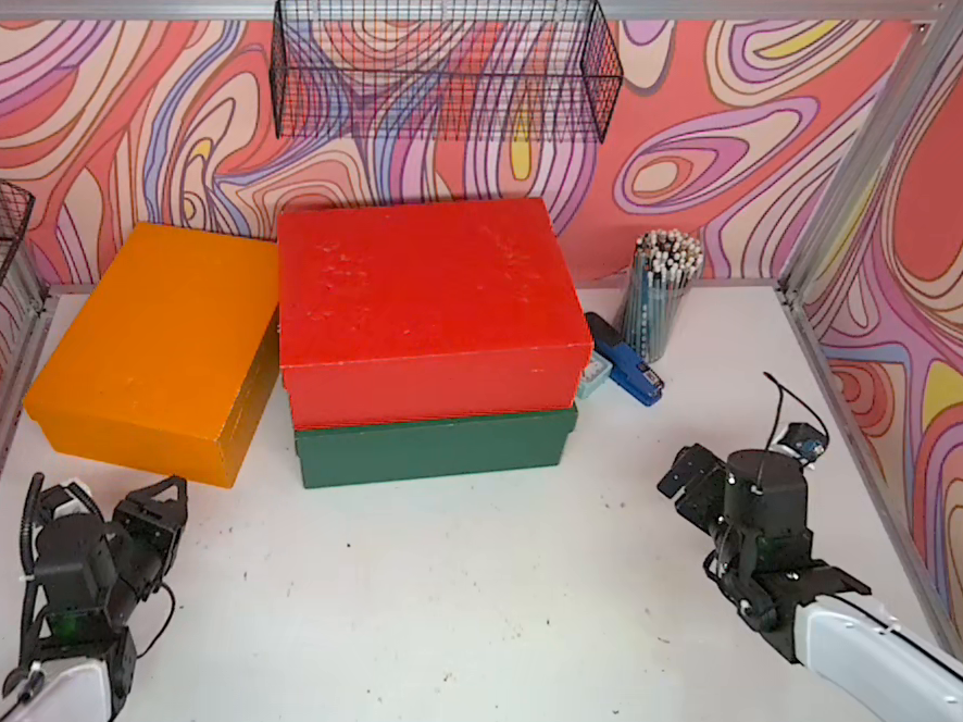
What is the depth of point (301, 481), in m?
0.996
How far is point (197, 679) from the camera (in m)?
0.989
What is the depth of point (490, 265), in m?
0.934
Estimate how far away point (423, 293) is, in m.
0.919
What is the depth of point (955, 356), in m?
0.920
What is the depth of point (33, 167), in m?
1.097
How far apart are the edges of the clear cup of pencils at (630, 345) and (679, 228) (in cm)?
16.9
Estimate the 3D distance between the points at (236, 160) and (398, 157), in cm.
22.2
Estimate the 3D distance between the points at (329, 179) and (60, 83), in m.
0.366
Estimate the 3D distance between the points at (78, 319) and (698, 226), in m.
0.896
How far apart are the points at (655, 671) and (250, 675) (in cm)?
48.0
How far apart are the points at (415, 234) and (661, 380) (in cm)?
40.1
